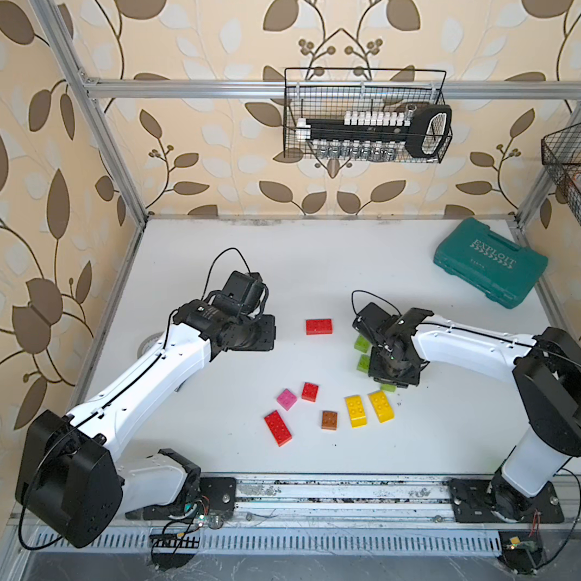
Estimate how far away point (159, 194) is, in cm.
121.2
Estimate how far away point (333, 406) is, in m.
0.872
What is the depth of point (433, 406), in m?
0.881
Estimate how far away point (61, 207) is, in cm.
91.7
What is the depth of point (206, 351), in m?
0.545
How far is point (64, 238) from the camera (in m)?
0.891
